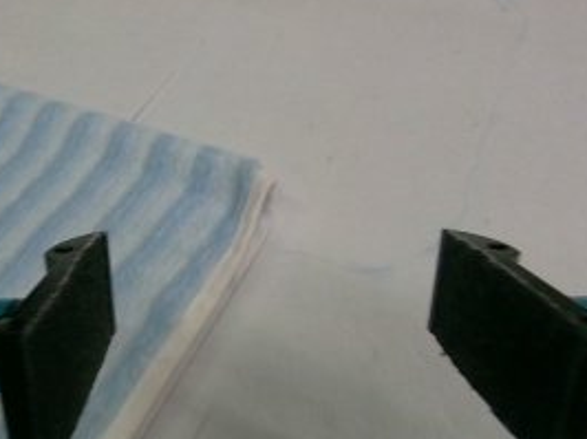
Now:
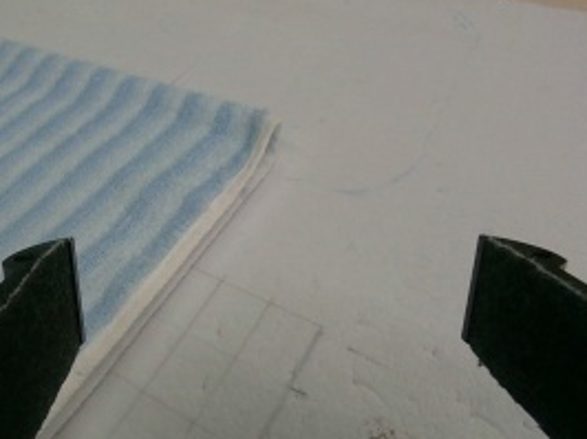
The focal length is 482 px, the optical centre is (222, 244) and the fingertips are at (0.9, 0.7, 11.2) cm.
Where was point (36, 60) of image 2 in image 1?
out of view
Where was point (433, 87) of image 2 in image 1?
[471, 102]
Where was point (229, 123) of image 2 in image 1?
[209, 177]
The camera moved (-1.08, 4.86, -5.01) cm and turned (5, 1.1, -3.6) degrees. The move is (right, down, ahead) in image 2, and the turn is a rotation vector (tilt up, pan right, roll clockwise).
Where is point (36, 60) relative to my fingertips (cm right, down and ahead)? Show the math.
Same point in image 1: out of view, so can't triangulate
Estimated depth ≈ 28.6 cm
Right of the camera = (x - centre x) × depth / focal length = (36 - 222) × 28.6 / 482 = -11.0 cm
Down from the camera = (y - centre y) × depth / focal length = (60 - 244) × 28.6 / 482 = -10.9 cm
Offset = (right, down, depth) - fingertips = (-11.0, -10.9, 28.6) - (0.9, 0.7, 11.2) = (-11.9, -11.6, 17.4) cm
Between the fingers? no
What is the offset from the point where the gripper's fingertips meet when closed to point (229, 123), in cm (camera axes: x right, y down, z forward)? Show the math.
Same point in image 1: (209, 177)
Lens distortion: small
Corrected for the turn = (209, 177) rotated by (-5, -1.1, 3.6) degrees = (203, 218)
Parallax in y = 218 - 123 = 95 px
Pixels from centre = 218 - 244 = -26 px
Depth = (focal length × move down - pixels from centre × move ahead) / parallax = (482 × 4.86 - (-26) × (-5.01)) / 95 = (2342.52 - 130.26) / 95 = 2212.26 / 95 = 23.3 cm
Right of the camera = (x - centre x) × depth / focal length = (229 - 222) × 23.3 / 482 = 0.3 cm
Down from the camera = (y - centre y) × depth / focal length = (123 - 244) × 23.3 / 482 = -5.8 cm
Offset = (right, down, depth) - fingertips = (0.3, -5.8, 23.3) - (0.9, 0.7, 11.2) = (-0.6, -6.5, 12.1) cm
Between the fingers? no
